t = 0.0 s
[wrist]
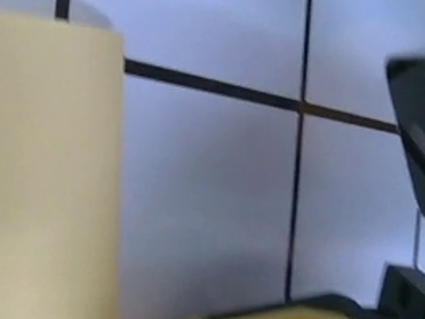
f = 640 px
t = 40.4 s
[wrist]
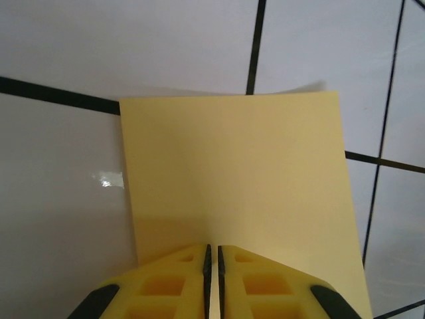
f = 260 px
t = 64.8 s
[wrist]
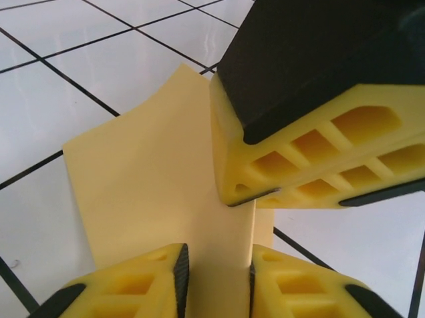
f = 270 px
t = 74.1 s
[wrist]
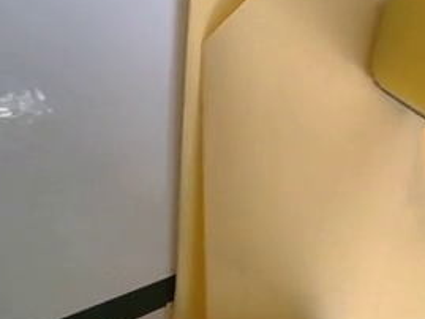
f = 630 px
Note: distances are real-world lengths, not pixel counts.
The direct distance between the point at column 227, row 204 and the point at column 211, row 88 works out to 2 centimetres.
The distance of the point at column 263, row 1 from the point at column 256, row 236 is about 4 centimetres.
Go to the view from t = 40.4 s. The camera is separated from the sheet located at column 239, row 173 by 10 centimetres.
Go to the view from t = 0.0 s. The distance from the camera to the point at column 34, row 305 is 13 centimetres.
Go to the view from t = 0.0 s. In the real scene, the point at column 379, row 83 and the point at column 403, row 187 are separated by 5 centimetres, point to point.
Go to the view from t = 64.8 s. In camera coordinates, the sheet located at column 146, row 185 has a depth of 15 centimetres.
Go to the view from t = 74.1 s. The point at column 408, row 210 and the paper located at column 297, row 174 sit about 4 centimetres from each other.
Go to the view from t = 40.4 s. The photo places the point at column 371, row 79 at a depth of 14 centimetres.
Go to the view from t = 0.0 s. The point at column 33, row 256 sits 13 centimetres from the camera.
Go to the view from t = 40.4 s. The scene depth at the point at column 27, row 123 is 7 centimetres.
